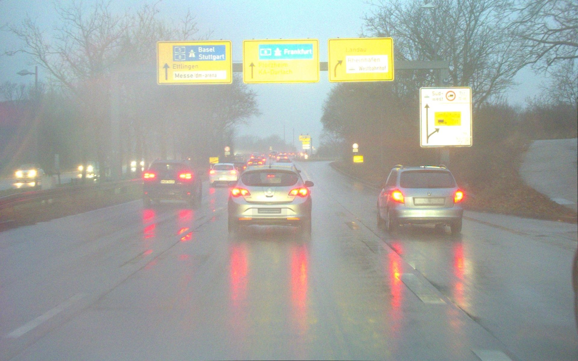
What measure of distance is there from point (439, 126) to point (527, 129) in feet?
13.0

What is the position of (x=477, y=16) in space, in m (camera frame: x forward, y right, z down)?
(46.85, 8.65, -7.24)

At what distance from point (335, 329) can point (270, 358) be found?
3271mm

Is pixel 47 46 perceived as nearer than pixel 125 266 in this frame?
No

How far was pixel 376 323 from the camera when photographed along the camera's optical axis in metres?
47.4

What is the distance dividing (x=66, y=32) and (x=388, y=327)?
19752 mm

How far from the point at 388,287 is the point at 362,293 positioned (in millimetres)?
1221

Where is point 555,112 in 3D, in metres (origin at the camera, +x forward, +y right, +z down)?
(46.63, 12.12, -2.90)

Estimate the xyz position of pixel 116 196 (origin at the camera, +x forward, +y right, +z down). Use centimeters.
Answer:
(4197, -693, 80)

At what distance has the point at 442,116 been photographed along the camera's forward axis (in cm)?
4746

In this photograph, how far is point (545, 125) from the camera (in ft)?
152

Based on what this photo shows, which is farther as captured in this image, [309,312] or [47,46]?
[47,46]

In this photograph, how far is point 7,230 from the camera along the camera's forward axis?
22.4 meters

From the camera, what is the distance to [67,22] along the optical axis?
46.3m

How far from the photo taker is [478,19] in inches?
1846

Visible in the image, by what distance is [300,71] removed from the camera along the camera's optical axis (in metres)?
47.3

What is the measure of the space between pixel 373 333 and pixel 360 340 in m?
0.68

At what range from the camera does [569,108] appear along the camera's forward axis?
4654cm

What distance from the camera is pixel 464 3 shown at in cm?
4684

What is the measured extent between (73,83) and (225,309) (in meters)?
12.4
